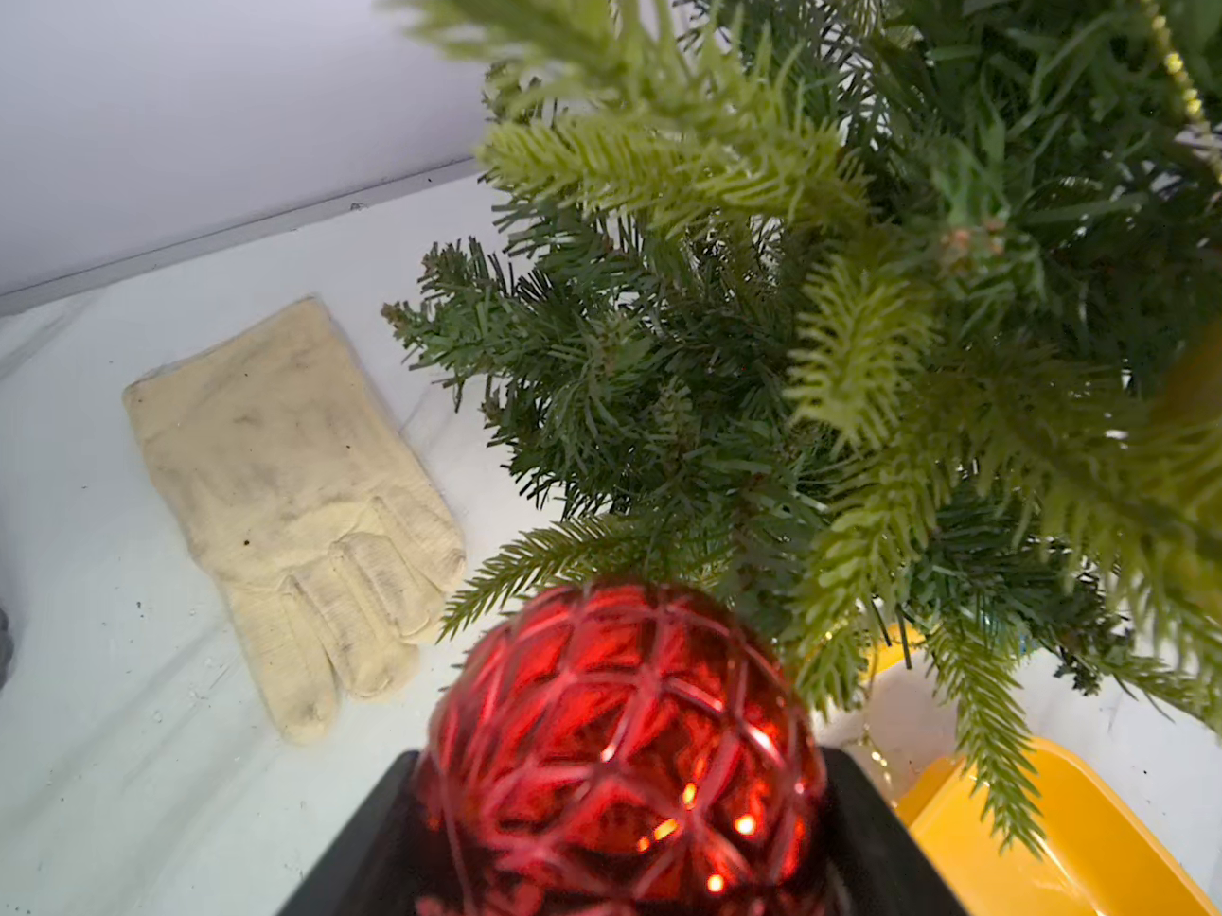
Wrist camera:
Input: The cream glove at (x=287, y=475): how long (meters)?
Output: approx. 0.246 m
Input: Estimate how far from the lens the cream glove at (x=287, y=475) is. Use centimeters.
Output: approx. 40.1 cm
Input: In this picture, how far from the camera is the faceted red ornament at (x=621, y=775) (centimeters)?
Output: approx. 6.8 cm
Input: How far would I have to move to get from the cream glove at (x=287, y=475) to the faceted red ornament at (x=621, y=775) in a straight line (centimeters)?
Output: approx. 39.6 cm
